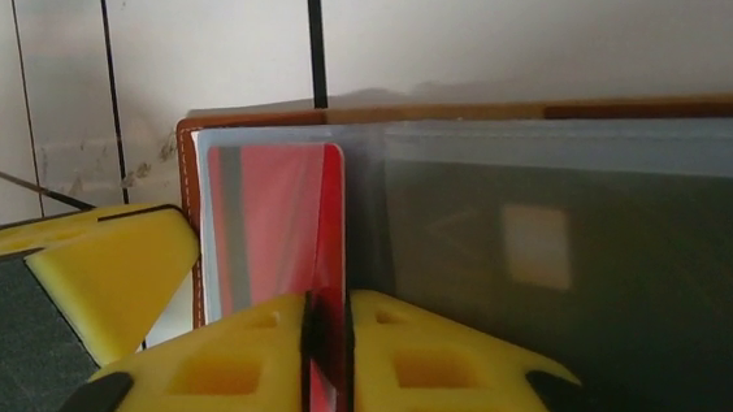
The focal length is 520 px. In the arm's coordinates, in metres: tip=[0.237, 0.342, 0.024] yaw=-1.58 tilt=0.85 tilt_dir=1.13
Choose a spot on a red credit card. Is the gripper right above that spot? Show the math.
Red credit card: pixel (278, 216)
Going straight down, the gripper lands at: (328, 319)
Gap right in the picture ≈ -0.023 m
Gap up in the picture ≈ 0.013 m
Picture right, in the arm's axes = (cos(yaw), sin(yaw)) = (cos(-1.58), sin(-1.58)) = (-0.009, -1.000)
Picture up, in the arm's axes = (-sin(yaw), cos(yaw)) = (1.000, -0.009)
Move = gap right · picture right + gap up · picture up = -0.023 · (-0.009, -1.000) + 0.013 · (1.000, -0.009) = (0.013, 0.023) m
Target = tip + move = (0.237, 0.342) + (0.013, 0.023) = (0.250, 0.365) m
Distance to move = √(0.013² + 0.023²) = 0.026 m
Lined up (within 0.02 m)? 0.026 ≥ 0.02, so no
